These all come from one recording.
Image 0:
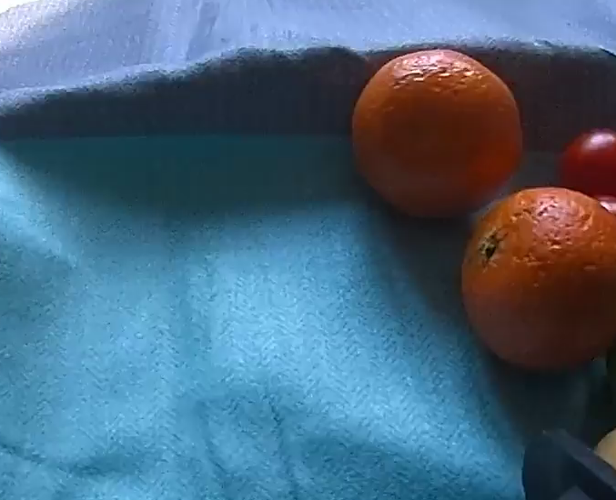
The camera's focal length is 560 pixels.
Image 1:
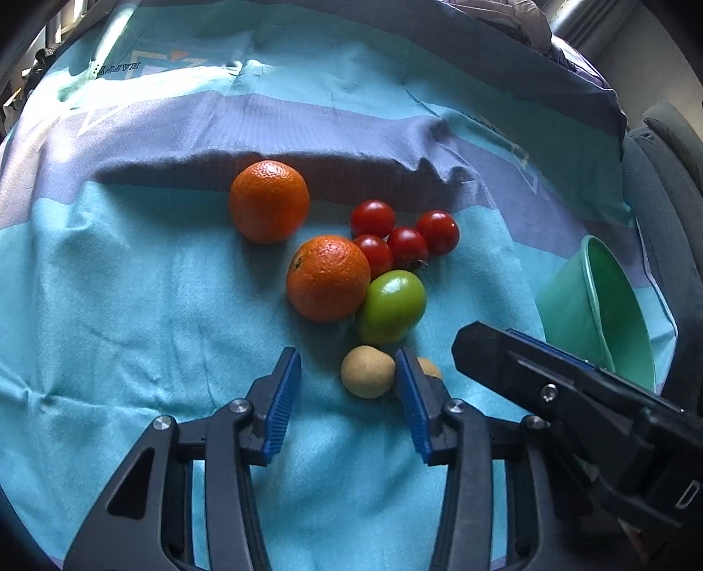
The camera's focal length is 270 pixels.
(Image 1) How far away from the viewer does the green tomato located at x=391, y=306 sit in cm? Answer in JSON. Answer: {"value_cm": 12.7}
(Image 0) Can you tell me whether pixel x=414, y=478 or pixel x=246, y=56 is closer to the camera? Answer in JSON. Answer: {"value": "pixel x=414, y=478"}
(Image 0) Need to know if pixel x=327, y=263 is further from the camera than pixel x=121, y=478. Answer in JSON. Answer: {"value": true}
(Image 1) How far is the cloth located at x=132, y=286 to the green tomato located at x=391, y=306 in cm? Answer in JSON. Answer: {"value_cm": 13.9}
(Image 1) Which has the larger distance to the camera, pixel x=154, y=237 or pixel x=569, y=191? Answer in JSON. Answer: {"value": "pixel x=569, y=191"}
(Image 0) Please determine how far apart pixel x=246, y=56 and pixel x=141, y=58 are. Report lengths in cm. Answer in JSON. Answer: {"value_cm": 5.2}
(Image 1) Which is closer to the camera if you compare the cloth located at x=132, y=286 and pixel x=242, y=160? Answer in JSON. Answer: {"value": "cloth located at x=132, y=286"}
